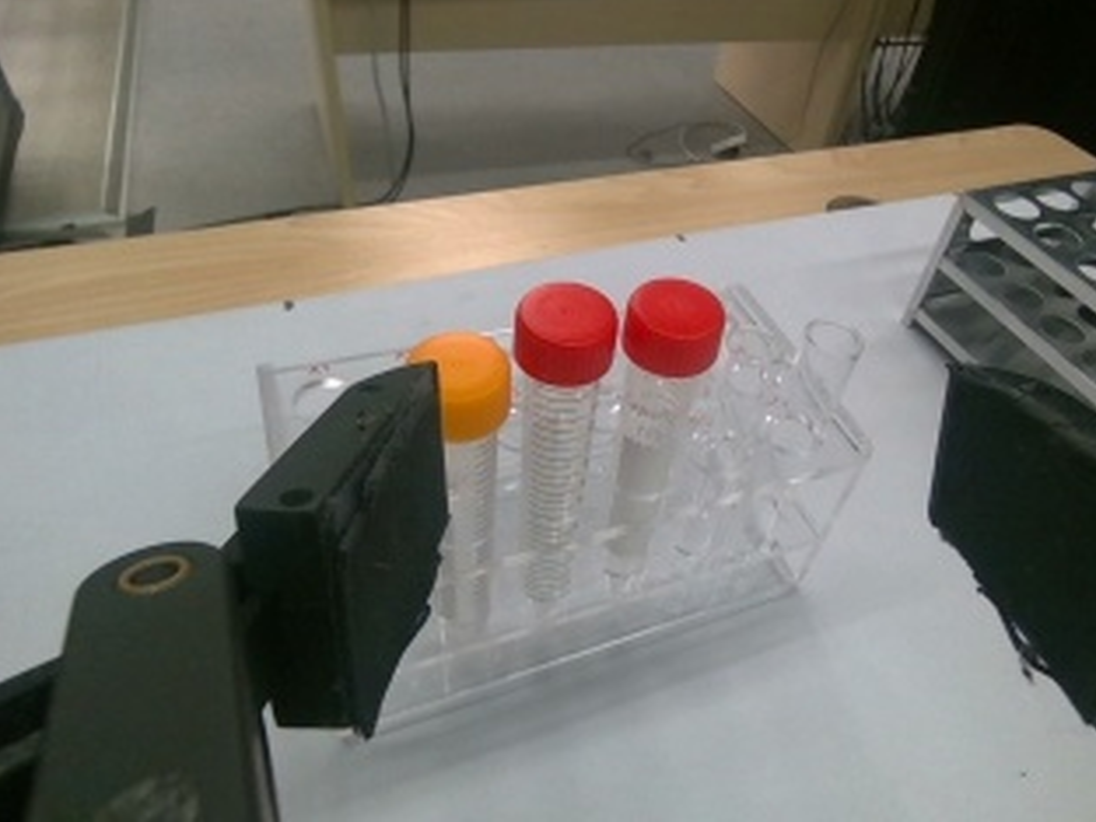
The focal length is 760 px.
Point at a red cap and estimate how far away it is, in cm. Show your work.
Location: (565, 316)
Edge pixels: (565, 285), (565, 386)
Size in pixels = 386 - 285 = 101 px
Real size ≈ 2.1 cm
Depth = focal length * real size / size in pixels = 760 * 2.1 / 101 = 15.8 cm
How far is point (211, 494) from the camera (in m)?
0.264
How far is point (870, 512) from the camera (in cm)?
29.0
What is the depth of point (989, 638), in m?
0.257
